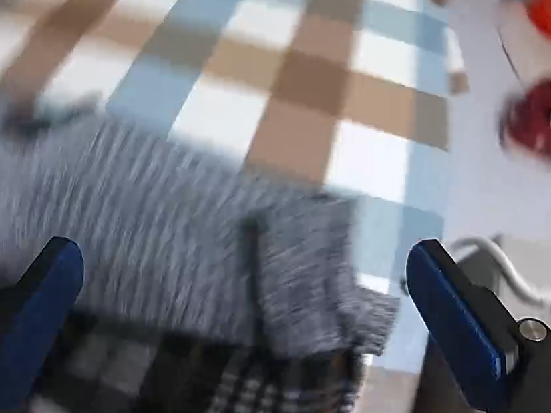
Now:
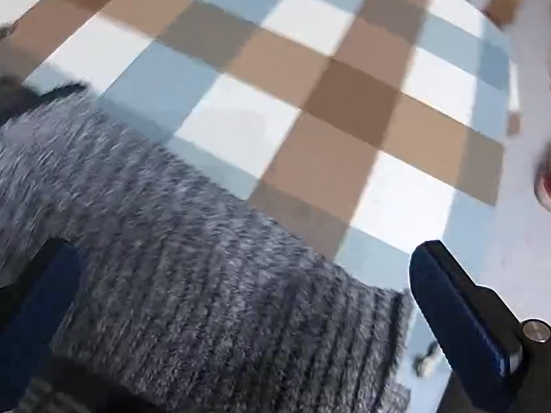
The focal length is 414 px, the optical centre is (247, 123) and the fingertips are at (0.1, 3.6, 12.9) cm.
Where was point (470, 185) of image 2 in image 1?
[423, 136]
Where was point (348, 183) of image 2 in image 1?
[317, 148]
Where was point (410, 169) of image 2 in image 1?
[368, 130]
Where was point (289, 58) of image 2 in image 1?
[254, 53]
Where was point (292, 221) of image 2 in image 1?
[278, 184]
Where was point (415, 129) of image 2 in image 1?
[367, 97]
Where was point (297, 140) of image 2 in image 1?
[271, 119]
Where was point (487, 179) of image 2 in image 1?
[437, 130]
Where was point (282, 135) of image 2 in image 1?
[258, 116]
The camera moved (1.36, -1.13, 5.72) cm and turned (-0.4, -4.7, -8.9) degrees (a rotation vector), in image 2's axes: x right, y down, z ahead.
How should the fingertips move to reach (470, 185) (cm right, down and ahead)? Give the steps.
Same point in image 1: (423, 136)
Lens distortion: too large to triangulate
Depth ≈ 26.8 cm
Right of the camera ≈ 16.2 cm
Down from the camera ≈ 4.6 cm
Offset = (right, down, depth) - fingertips = (16.2, 4.6, 26.8) - (0.1, 3.6, 12.9) = (16.1, 1.0, 13.9) cm
Between the fingers? no
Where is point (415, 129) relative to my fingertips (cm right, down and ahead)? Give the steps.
Same point in image 1: (367, 97)
Lens distortion: small
Corrected for the turn = (367, 97) rotated by (0.4, 4.7, 8.9) degrees = (408, 115)
Shift in y = 115 - 129 = -14 px
Pixels from centre = 115 - 123 = -8 px
Depth = (focal length * move down - pixels from centre * move ahead) / shift = (414 * (-1.13) - (-8) * 5.72) / (-14) = (-467.82 - (-45.76)) / (-14) = -422.06 / (-14) = 30.1 cm
Right of the camera ≈ 12.9 cm
Down from the camera ≈ 0.5 cm
Offset = (right, down, depth) - fingertips = (12.9, 0.5, 30.1) - (0.1, 3.6, 12.9) = (12.8, -3.1, 17.2) cm
Between the fingers? no
